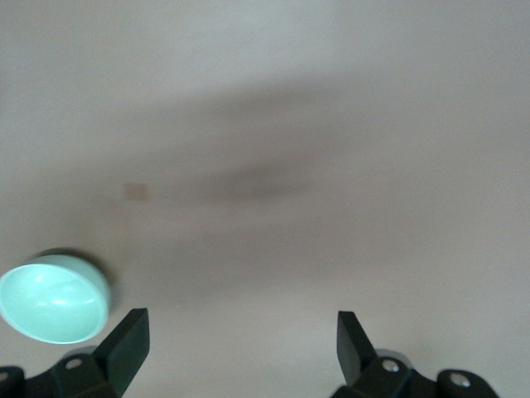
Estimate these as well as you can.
end effector tip to the green bowl seen at (55, 296) distance - 41 centimetres
